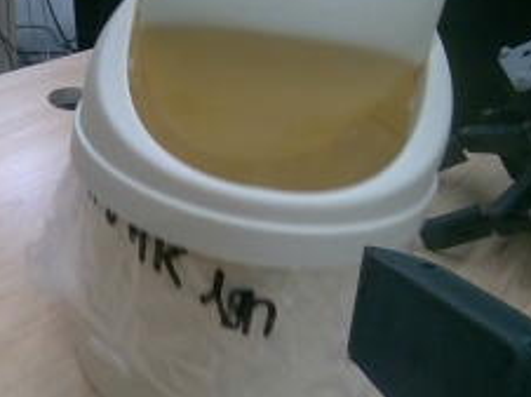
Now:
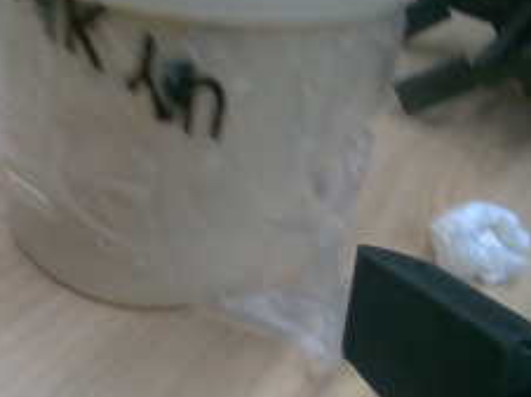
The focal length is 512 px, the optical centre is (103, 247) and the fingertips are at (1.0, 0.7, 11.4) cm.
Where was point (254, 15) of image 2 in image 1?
[302, 264]
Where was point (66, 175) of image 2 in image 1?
[144, 351]
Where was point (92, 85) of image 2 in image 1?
[172, 296]
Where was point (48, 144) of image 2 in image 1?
[130, 327]
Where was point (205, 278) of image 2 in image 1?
out of view
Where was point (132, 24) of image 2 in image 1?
[208, 263]
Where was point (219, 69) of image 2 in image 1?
[272, 292]
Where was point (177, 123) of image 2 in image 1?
[238, 328]
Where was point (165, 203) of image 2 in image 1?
[226, 383]
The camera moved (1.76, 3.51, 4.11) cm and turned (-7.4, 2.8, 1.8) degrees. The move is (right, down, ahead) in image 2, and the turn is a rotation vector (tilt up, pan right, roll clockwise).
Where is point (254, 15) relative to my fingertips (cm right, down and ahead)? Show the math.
In image 1: (302, 264)
Lens distortion: small
Without the rotation = (302, 264) rotated by (7.4, -2.8, -1.8) degrees = (274, 192)
Parallax in y = 192 - 15 = 177 px
Pixels from centre = 192 - 247 = -55 px
Depth = (focal length × move down - pixels from centre × move ahead) / parallax = (512 × 3.51 - (-55) × 4.11) / 177 = (1797.12 - (-226.05)) / 177 = 2023.17 / 177 = 11.4 cm
Right of the camera = (x - centre x) × depth / focal length = (254 - 103) × 11.4 / 512 = 3.4 cm
Down from the camera = (y - centre y) × depth / focal length = (15 - 247) × 11.4 / 512 = -5.2 cm
Offset = (right, down, depth) - fingertips = (3.4, -5.2, 11.4) - (1.0, 0.7, 11.4) = (2.4, -5.9, 0.0) cm
Between the fingers? no
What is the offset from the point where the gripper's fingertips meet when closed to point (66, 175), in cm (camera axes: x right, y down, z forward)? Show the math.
In image 1: (144, 351)
Lens distortion: small
Without the rotation = (144, 351) rotated by (7.4, -2.8, -1.8) degrees = (121, 282)
Parallax in y = 282 - 175 = 107 px
Pixels from centre = 282 - 247 = 35 px
Depth = (focal length × move down - pixels from centre × move ahead) / parallax = (512 × 3.51 - 35 × 4.11) / 107 = (1797.12 - 143.85) / 107 = 1653.27 / 107 = 15.5 cm
Right of the camera = (x - centre x) × depth / focal length = (66 - 103) × 15.5 / 512 = -1.1 cm
Down from the camera = (y - centre y) × depth / focal length = (175 - 247) × 15.5 / 512 = -2.2 cm
Offset = (right, down, depth) - fingertips = (-1.1, -2.2, 15.5) - (1.0, 0.7, 11.4) = (-2.1, -2.9, 4.1) cm
Between the fingers? no
